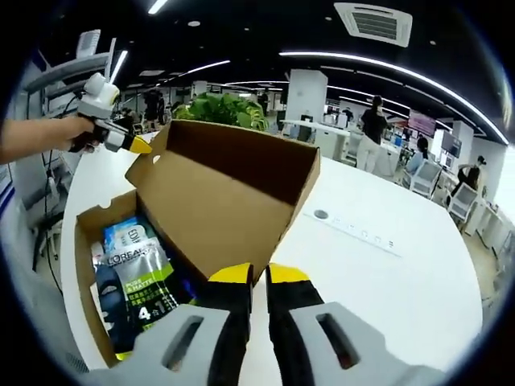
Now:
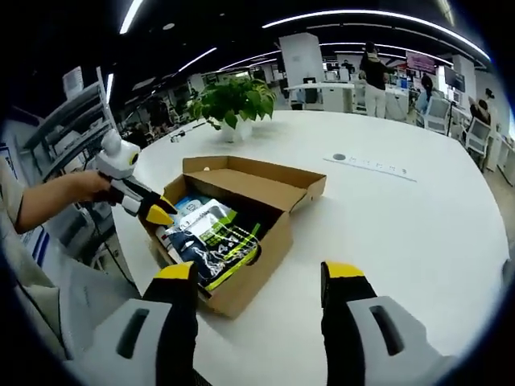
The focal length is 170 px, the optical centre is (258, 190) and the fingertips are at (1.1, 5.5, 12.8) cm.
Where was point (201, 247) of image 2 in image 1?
[122, 301]
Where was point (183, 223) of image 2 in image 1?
[113, 255]
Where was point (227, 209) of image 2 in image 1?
[164, 259]
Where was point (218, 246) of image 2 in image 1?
[140, 309]
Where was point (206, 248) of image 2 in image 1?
[126, 306]
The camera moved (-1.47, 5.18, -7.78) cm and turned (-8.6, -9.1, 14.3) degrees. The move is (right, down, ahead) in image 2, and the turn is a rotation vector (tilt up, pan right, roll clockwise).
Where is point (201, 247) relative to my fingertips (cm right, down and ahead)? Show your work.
Same point in image 1: (122, 301)
Lens distortion: too large to triangulate
Depth by eye ≈ 22.9 cm
Right of the camera ≈ -8.3 cm
Down from the camera ≈ 8.4 cm
From the fingertips = (right, down, depth) - fingertips = (-8.3, 8.4, 22.9) - (1.1, 5.5, 12.8) = (-9.4, 2.9, 10.1) cm
Is that point where the fingertips would close? no
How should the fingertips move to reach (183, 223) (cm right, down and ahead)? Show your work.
Same point in image 1: (113, 255)
Lens distortion: too large to triangulate
Depth by eye ≈ 28.4 cm
Right of the camera ≈ -13.7 cm
Down from the camera ≈ 6.0 cm
From the fingertips = (right, down, depth) - fingertips = (-13.7, 6.0, 28.4) - (1.1, 5.5, 12.8) = (-14.8, 0.5, 15.6) cm
Is that point where the fingertips would close? no
